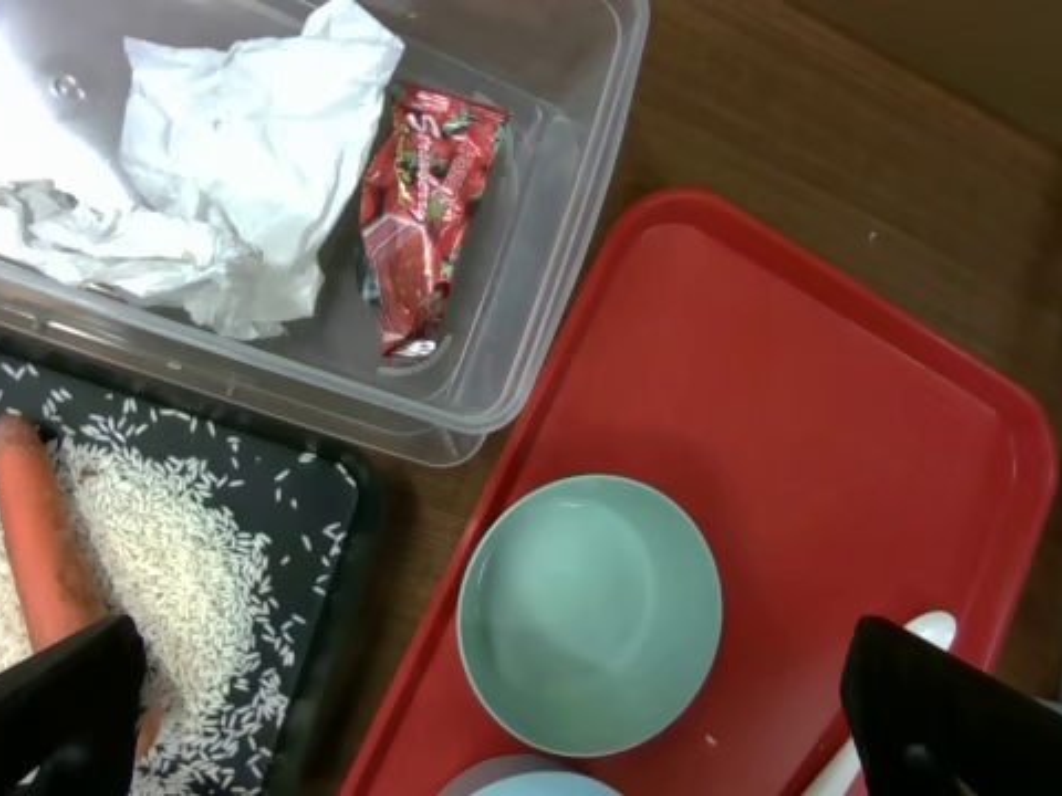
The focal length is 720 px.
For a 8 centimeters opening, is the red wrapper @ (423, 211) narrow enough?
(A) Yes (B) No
(A)

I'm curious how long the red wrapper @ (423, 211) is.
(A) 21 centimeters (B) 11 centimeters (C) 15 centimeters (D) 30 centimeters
(B)

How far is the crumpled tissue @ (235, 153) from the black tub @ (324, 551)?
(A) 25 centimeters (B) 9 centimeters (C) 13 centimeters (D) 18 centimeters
(D)

